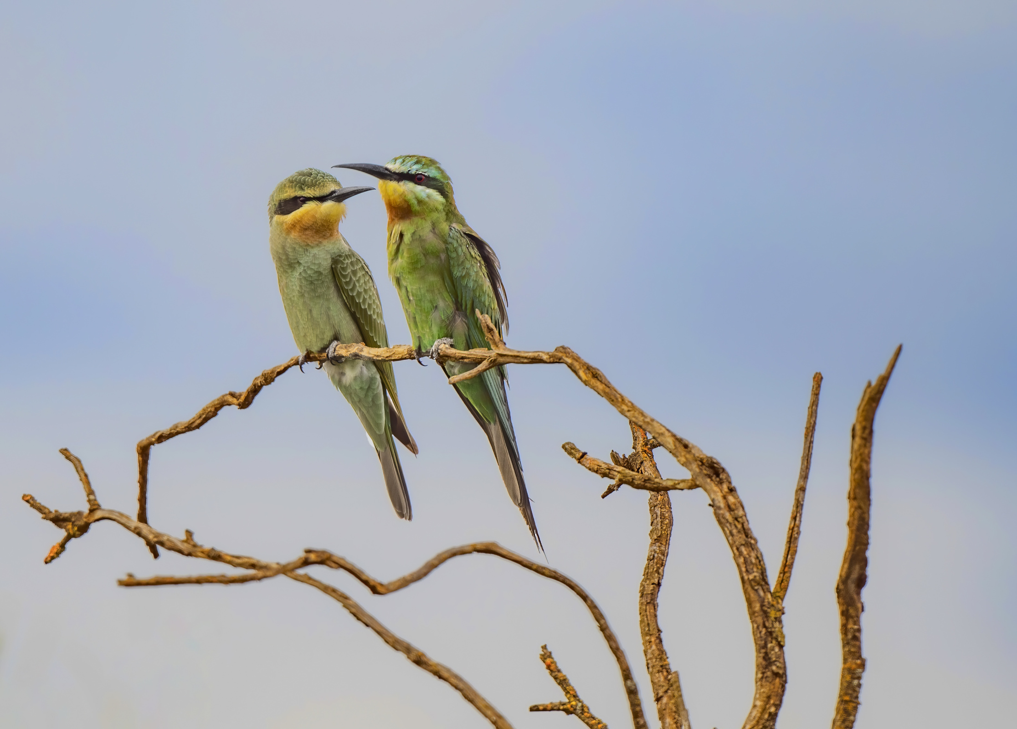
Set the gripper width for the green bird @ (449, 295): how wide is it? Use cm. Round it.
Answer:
7 cm.
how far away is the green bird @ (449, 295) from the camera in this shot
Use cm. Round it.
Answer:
81 cm.
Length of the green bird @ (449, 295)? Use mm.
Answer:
270 mm.
